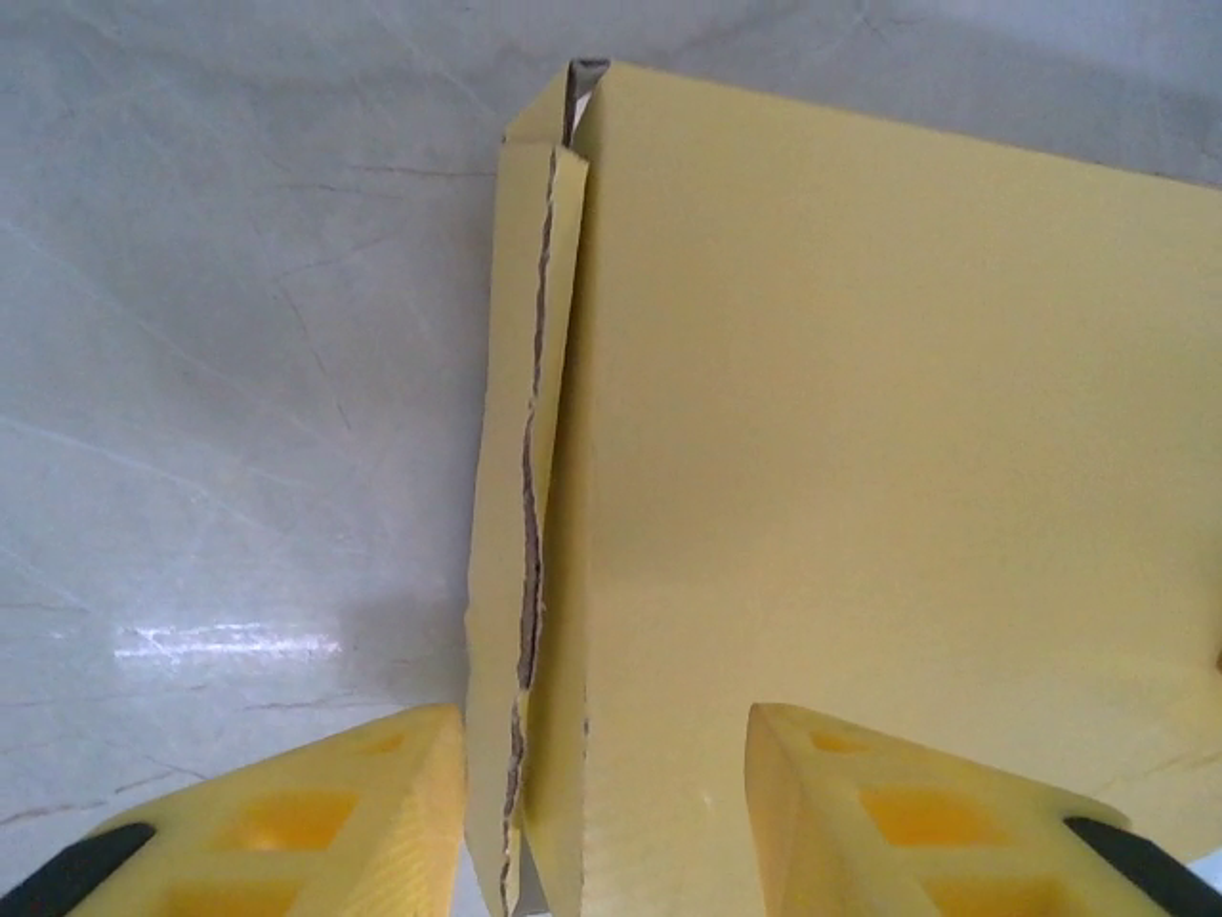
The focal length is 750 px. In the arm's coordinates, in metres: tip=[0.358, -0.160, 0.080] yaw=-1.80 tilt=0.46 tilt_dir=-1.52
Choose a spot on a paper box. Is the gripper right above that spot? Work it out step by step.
Paper box: pixel (854, 419)
Going straight down, the gripper lands at: (539, 652)
Gap right in the image: about 0.058 m
Gap up in the image: about 0.028 m
Image right, in the arm's axes = (cos(yaw), sin(yaw)) = (cos(-1.80), sin(-1.80)) = (-0.227, -0.974)
Image up, in the arm's axes = (-sin(yaw), cos(yaw)) = (0.974, -0.227)
Move = gap right * image right + gap up * image up = 0.058 * (-0.227, -0.974) + 0.028 * (0.974, -0.227) = (0.014, -0.063) m
Goal = tip + move = (0.358, -0.160) + (0.014, -0.063) = (0.372, -0.223) m
Distance to move = sqrt(0.014^2 + (-0.063)^2) = 0.065 m
Lined up (within 0.02 m)? 0.065 >= 0.02, so no
